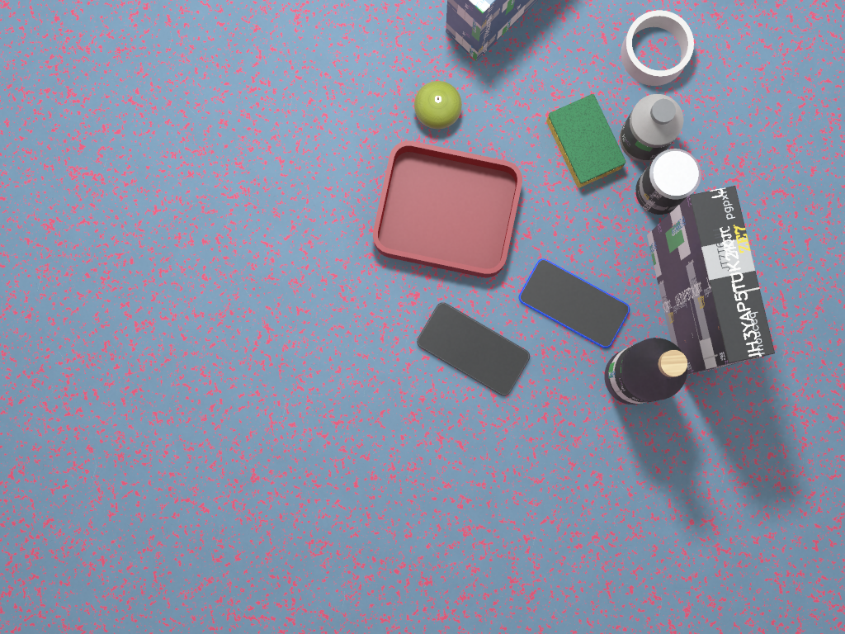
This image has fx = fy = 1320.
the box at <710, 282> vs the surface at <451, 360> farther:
the surface at <451, 360>
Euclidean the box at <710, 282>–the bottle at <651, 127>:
0.28 m
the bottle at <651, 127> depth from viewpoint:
1.69 m
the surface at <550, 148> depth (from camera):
1.81 m
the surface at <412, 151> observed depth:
1.80 m
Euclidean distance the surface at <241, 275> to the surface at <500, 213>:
0.36 m
